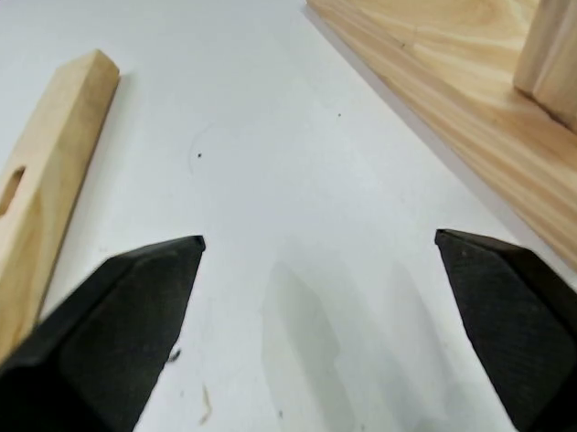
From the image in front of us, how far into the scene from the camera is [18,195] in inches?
5.98

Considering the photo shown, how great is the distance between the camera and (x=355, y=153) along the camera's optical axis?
159 mm

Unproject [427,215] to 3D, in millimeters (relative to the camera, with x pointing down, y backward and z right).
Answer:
(0, -132, 68)

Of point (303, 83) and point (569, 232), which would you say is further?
point (303, 83)

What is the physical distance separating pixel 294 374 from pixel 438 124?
14.9cm

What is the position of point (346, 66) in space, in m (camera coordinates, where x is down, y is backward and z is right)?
(-0.105, -0.198, 0.040)

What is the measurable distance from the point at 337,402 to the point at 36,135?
224mm

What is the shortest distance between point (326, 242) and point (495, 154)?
0.292 ft

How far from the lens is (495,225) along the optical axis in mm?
124

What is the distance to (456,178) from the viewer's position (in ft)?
0.458

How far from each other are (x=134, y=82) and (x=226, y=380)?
230mm

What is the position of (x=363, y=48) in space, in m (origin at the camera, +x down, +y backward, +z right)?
(-0.116, -0.196, 0.052)

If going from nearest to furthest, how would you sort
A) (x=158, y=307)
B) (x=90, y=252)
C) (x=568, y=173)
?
(x=158, y=307) → (x=568, y=173) → (x=90, y=252)

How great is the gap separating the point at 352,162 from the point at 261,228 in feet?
0.210

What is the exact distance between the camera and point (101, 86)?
0.213 m

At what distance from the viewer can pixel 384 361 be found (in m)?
0.105

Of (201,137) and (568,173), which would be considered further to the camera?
(201,137)

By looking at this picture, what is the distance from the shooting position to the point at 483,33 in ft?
0.533

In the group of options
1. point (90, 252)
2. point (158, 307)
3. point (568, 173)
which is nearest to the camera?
point (158, 307)

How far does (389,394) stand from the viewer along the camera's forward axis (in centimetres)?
10.0

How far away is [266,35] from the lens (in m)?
0.232

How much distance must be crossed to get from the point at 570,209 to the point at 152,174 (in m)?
0.209

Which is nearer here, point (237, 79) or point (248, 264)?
point (248, 264)
